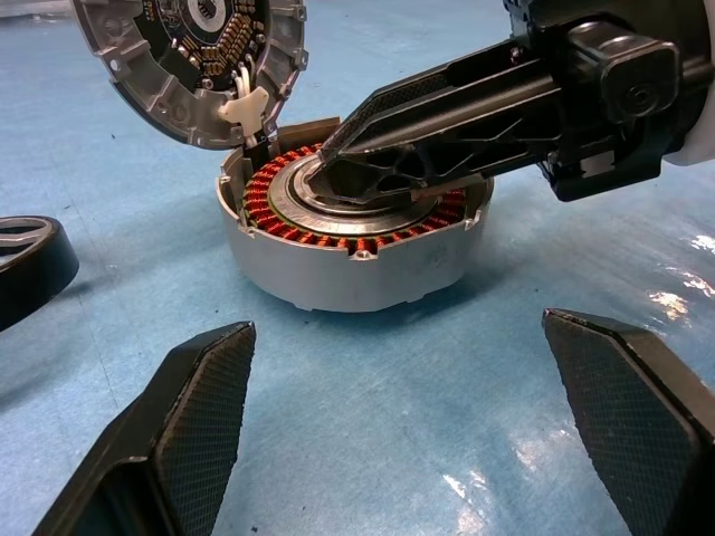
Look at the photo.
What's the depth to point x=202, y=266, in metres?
It's about 0.18 m away.
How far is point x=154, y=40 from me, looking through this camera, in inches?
Roughly 5 in from the viewpoint.
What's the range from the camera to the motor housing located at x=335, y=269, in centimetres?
It's 12 cm away.
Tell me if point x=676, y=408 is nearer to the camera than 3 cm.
No
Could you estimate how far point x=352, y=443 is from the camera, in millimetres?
Depth: 121 mm.
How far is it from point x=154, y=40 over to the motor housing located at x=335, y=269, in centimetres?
approx 9 cm
